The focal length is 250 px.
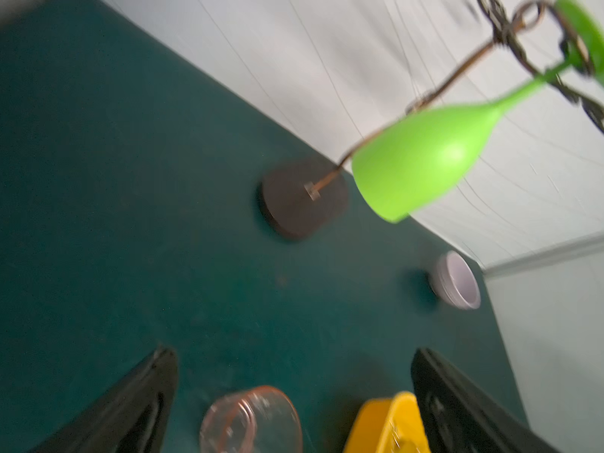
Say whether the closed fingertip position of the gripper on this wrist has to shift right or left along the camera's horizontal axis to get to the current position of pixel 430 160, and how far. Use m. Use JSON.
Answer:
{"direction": "right", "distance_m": 0.101}

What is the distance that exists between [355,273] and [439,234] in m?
0.415

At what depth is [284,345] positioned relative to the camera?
12.86 inches

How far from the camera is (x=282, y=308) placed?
1.136 feet

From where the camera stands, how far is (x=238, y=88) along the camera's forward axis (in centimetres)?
45.1

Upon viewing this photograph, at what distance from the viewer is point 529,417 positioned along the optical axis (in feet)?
2.192

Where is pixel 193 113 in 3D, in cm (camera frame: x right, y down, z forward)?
(-17.0, -16.5, 38.6)

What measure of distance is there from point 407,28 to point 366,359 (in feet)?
1.521

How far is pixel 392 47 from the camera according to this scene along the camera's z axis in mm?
386

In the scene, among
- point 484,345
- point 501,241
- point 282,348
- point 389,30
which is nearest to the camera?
point 282,348

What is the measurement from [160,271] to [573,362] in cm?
92.6

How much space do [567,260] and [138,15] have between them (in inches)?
43.63

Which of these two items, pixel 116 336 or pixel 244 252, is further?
pixel 244 252

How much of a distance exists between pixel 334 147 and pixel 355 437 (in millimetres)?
452

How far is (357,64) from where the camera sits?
16.06 inches

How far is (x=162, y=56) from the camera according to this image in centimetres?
39.5

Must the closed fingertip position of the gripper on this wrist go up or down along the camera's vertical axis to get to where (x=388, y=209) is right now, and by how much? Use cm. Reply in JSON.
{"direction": "up", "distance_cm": 6.3}

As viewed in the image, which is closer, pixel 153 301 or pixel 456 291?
pixel 153 301

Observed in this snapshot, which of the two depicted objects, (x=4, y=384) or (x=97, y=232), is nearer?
(x=4, y=384)

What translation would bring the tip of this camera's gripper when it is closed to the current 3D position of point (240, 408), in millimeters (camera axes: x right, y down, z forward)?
(-47, 90, 111)

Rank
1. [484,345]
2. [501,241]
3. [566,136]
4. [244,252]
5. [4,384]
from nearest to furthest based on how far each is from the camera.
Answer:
[4,384], [244,252], [566,136], [484,345], [501,241]

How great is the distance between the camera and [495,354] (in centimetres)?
64.4

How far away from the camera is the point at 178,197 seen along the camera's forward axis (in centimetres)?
32.1

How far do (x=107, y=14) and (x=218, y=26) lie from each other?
163 millimetres

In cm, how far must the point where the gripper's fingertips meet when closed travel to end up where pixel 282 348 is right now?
24.8

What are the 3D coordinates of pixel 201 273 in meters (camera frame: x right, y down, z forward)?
(-0.121, 0.052, 0.301)

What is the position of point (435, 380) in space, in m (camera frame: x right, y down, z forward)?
(0.042, 0.046, 0.084)
